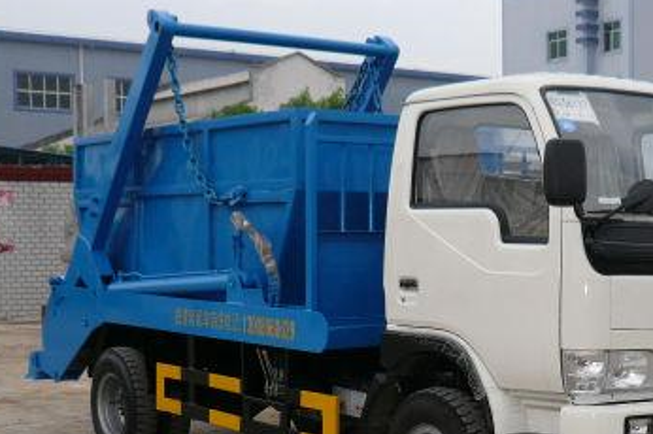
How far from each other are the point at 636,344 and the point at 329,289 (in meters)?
2.09

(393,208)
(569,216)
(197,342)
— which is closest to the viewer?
(569,216)

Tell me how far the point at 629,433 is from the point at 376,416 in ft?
5.78

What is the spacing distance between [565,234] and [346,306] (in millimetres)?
1809

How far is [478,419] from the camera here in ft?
21.0

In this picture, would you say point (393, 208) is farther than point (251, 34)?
No

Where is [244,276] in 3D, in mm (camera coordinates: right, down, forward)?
(-519, 383, 8098)

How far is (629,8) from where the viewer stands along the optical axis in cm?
5975

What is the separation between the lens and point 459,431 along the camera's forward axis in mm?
6373

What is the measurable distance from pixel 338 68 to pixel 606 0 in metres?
20.2

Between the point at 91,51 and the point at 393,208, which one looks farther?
the point at 91,51

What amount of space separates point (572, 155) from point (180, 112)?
12.0 ft

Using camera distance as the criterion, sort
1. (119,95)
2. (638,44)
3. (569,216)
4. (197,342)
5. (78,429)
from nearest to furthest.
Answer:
(569,216) < (197,342) < (78,429) < (119,95) < (638,44)

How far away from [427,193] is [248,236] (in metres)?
1.65

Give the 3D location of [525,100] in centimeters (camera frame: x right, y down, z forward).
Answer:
(102, -60, 639)

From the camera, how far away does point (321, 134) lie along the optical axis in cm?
755

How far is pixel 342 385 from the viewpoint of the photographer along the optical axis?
24.9 ft

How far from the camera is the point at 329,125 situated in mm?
7584

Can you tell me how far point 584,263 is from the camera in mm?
5875

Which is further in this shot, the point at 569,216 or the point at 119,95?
the point at 119,95

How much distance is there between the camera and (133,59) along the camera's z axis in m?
51.8

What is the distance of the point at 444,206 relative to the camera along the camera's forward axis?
22.0ft

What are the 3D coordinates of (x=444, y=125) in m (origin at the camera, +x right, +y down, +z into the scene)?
(0.65, -0.50, 6.84)
